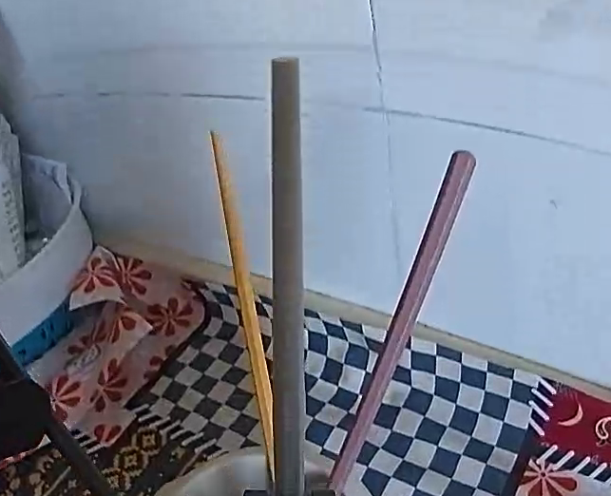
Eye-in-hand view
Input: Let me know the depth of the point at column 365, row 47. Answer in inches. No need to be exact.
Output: 10 in.
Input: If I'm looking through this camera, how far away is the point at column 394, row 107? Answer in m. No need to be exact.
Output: 0.26 m.
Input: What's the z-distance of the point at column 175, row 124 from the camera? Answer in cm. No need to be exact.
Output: 35 cm.
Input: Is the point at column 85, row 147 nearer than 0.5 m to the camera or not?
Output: Yep.
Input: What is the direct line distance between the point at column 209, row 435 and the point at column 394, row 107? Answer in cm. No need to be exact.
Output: 22 cm.
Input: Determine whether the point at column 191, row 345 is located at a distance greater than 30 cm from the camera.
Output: Yep.
